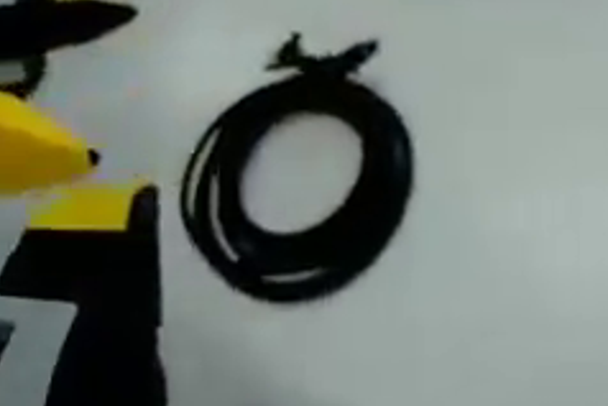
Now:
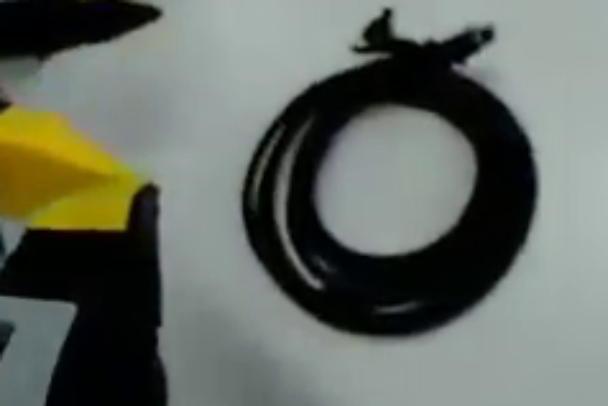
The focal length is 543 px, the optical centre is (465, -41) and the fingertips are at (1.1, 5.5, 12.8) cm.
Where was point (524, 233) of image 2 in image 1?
[401, 213]
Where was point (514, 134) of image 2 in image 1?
[395, 128]
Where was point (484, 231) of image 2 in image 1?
[365, 210]
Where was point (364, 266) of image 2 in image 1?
[274, 244]
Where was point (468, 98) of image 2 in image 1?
[360, 101]
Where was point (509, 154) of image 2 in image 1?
[389, 145]
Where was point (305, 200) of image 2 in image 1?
[232, 196]
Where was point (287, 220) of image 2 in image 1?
[218, 213]
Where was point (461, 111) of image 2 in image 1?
[354, 112]
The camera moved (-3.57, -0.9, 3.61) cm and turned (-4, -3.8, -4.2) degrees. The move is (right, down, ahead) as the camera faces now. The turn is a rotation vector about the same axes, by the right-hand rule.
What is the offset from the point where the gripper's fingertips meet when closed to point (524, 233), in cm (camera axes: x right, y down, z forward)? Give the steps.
Match in image 1: (401, 213)
Lens distortion: too large to triangulate
Depth by eye ≈ 15.5 cm
Right of the camera ≈ 1.9 cm
Down from the camera ≈ 8.7 cm
From the fingertips = (right, down, depth) − fingertips = (1.9, 8.7, 15.5) − (1.1, 5.5, 12.8) = (0.8, 3.2, 2.7) cm
Would the fingertips close on that exact spot? no
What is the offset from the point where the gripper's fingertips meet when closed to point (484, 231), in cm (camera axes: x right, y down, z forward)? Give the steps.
Match in image 1: (365, 210)
Lens distortion: too large to triangulate
Depth by eye ≈ 15.6 cm
Right of the camera ≈ 0.6 cm
Down from the camera ≈ 8.6 cm
From the fingertips = (right, down, depth) − fingertips = (0.6, 8.6, 15.6) − (1.1, 5.5, 12.8) = (-0.5, 3.1, 2.8) cm
Would the fingertips close on that exact spot? no
